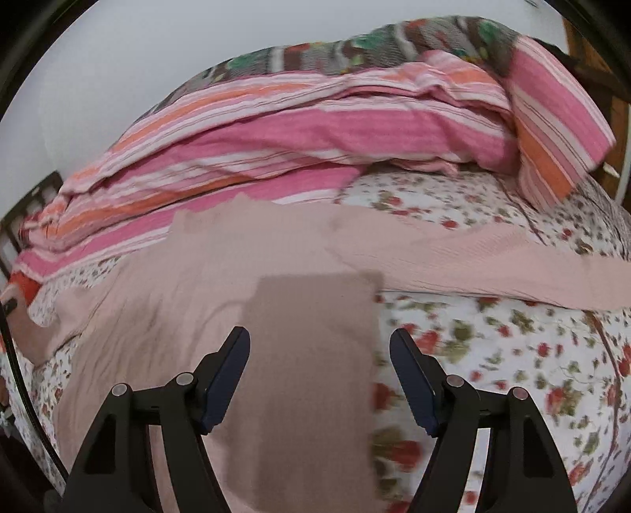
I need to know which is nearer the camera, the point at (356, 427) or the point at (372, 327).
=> The point at (356, 427).
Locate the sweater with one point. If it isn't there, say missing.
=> (165, 315)
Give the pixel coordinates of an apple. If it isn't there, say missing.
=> missing
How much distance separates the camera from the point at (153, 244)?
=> 33.6 cm.
